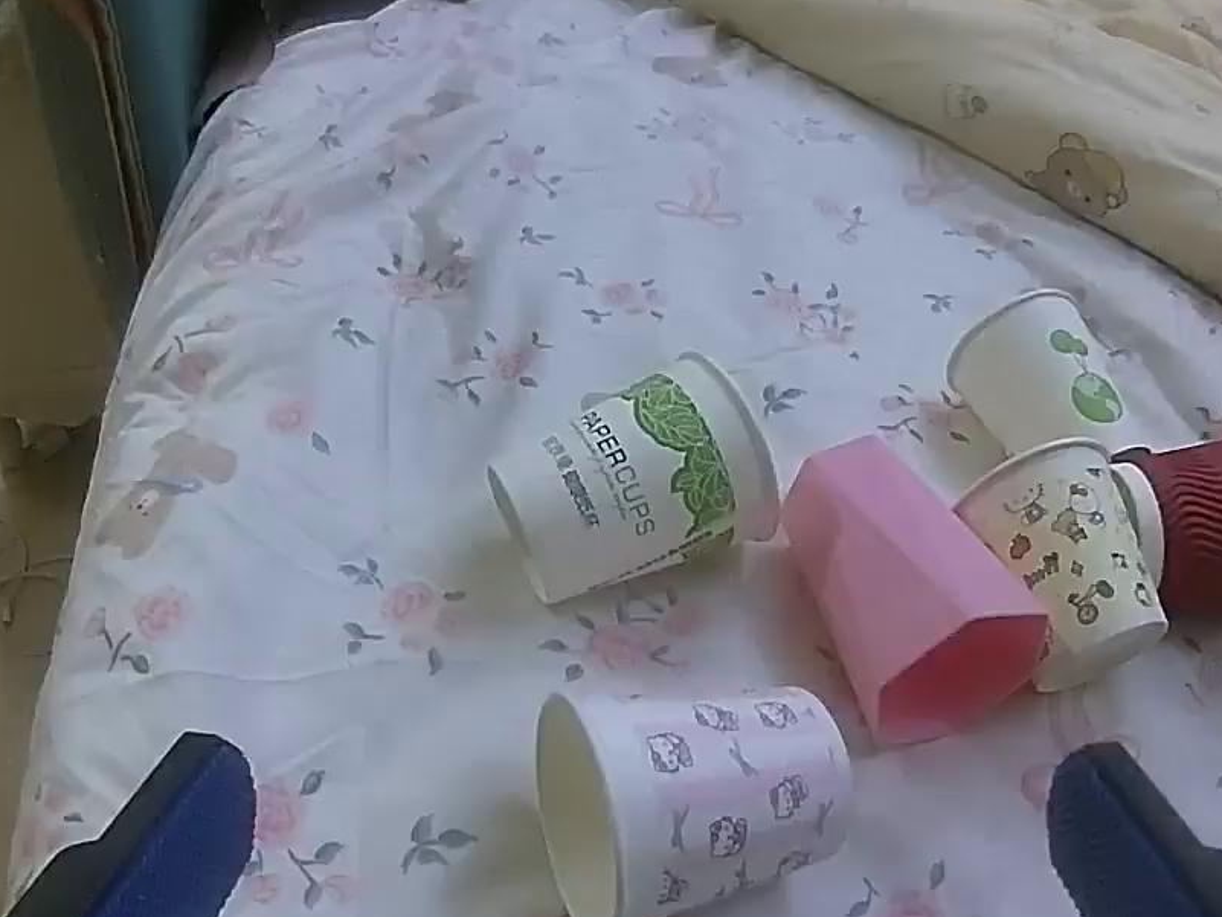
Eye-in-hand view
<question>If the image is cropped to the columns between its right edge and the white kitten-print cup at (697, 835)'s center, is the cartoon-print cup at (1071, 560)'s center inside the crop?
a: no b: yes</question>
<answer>b</answer>
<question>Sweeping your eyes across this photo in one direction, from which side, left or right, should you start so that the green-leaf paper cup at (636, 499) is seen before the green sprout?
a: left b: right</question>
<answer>a</answer>
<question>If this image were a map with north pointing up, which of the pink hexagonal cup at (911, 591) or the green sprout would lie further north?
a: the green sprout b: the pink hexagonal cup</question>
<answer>a</answer>
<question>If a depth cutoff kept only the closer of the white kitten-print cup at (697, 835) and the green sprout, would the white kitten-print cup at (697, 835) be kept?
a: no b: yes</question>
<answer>b</answer>
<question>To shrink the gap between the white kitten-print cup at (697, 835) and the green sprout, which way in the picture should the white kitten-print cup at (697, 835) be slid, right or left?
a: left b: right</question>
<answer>b</answer>
